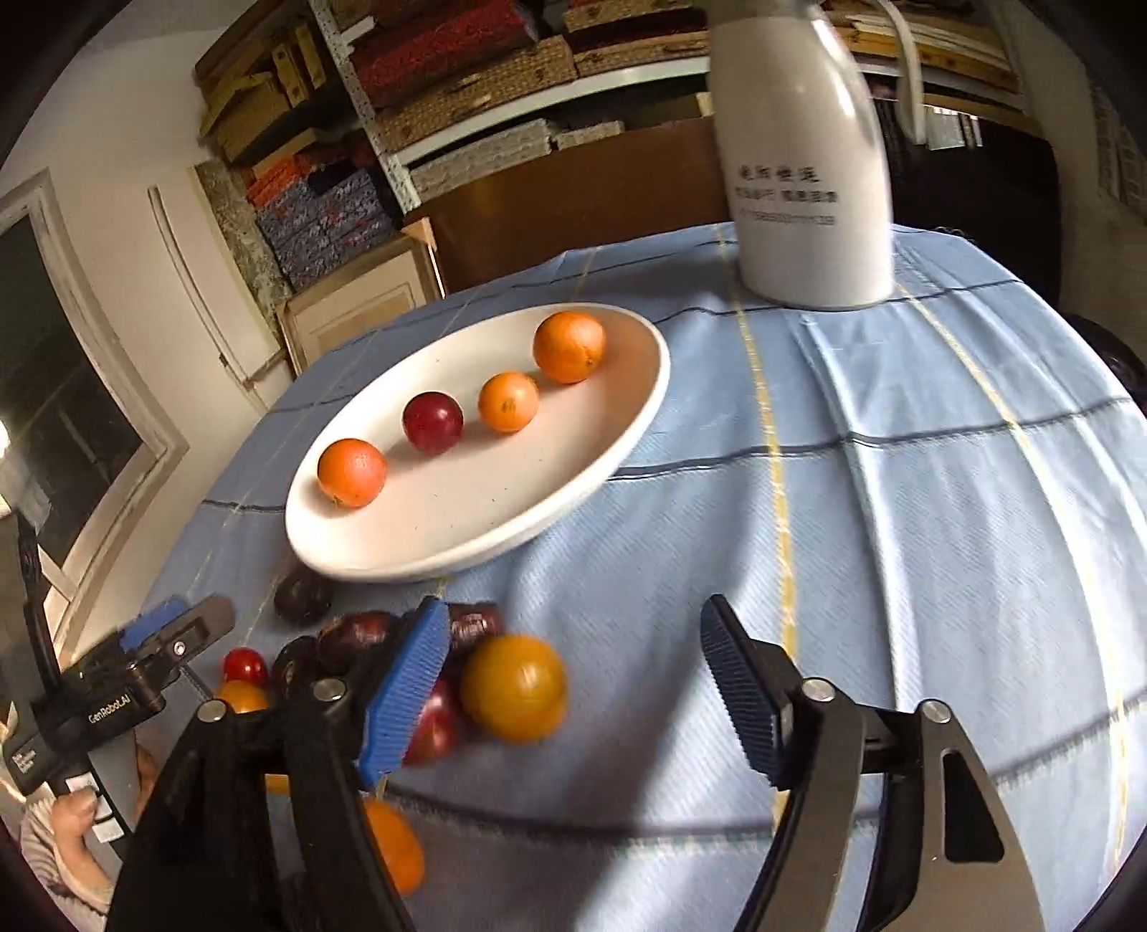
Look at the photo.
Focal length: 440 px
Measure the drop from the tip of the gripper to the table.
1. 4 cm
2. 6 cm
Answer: 1
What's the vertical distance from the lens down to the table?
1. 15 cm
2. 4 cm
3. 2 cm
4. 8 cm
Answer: 1
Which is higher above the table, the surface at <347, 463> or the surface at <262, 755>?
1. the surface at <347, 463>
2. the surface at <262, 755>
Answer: 2
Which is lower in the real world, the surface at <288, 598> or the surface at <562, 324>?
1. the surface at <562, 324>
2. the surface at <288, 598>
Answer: 2
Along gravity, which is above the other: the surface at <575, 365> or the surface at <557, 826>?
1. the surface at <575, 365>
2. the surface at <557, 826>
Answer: 1
